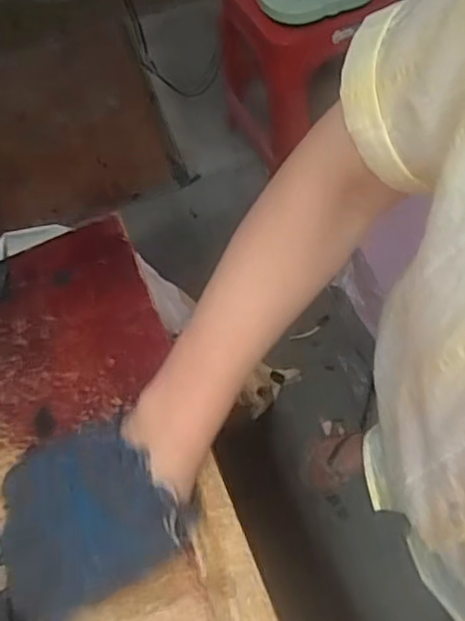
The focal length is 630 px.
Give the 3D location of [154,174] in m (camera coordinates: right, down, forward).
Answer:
(-0.198, -0.350, 1.601)

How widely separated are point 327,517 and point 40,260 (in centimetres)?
87.3

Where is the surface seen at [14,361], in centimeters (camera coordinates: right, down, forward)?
(-16.7, 3.4, 52.8)

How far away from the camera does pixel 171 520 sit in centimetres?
40.2

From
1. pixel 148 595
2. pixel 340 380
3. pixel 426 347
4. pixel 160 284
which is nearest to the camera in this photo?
pixel 426 347

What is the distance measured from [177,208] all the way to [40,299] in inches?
41.82

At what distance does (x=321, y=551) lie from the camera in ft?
4.039

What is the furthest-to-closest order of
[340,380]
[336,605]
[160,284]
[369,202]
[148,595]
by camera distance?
[340,380]
[336,605]
[160,284]
[148,595]
[369,202]

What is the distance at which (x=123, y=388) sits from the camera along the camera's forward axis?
1.675 feet

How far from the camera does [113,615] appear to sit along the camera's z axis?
1.478ft

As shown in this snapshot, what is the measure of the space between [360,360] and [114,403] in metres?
0.913

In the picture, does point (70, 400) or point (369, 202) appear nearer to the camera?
point (369, 202)

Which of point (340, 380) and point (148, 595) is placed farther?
point (340, 380)

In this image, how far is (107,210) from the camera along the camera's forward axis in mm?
1626

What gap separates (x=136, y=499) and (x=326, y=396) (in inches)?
38.59

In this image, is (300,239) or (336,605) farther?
(336,605)

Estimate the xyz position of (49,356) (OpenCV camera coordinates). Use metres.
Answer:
(-0.140, 0.030, 0.526)

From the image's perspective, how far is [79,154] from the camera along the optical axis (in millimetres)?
1519

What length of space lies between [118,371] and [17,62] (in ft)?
5.211

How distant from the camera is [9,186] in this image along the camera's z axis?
185.3 cm

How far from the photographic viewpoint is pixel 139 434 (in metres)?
0.412

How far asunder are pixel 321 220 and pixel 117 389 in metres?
0.219

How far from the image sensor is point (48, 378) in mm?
520
